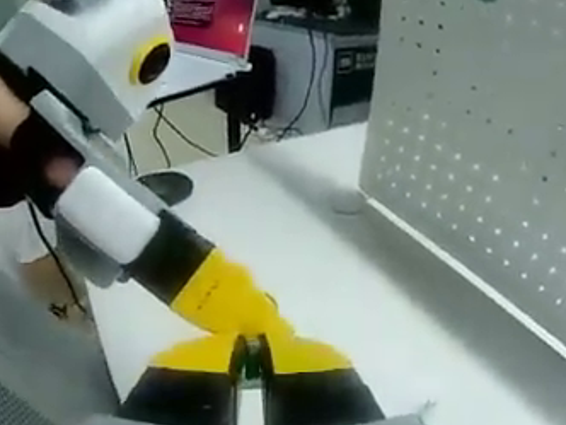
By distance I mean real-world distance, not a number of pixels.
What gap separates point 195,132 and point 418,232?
7.648 ft

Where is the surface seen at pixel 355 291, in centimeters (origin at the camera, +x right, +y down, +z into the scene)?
(7.8, 8.5, 37.5)

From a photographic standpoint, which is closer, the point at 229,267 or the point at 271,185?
the point at 229,267

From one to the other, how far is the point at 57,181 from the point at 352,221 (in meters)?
0.41

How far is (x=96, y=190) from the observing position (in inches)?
4.02

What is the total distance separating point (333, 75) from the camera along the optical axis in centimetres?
218.9

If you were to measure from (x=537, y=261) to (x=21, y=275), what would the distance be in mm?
556

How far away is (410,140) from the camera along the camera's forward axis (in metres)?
0.41

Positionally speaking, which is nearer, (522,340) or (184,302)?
(184,302)

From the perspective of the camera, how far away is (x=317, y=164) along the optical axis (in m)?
0.59

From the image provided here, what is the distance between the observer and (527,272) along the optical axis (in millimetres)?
315

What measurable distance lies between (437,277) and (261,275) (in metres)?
0.20

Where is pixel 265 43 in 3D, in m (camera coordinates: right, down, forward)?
(-0.117, -1.260, 2.493)

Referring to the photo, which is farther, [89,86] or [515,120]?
[515,120]

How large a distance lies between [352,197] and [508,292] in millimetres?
263

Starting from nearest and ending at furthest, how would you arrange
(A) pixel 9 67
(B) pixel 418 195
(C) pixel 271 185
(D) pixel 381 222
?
(A) pixel 9 67, (B) pixel 418 195, (D) pixel 381 222, (C) pixel 271 185

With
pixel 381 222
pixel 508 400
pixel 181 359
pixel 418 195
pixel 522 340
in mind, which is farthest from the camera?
pixel 381 222

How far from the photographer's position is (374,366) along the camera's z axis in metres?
0.30

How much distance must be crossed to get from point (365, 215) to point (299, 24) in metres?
2.24

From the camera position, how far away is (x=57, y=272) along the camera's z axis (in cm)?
35.1

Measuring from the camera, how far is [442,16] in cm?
30.9

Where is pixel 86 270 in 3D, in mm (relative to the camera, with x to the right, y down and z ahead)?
(-76, 25, 125)

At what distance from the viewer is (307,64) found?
2.26 meters
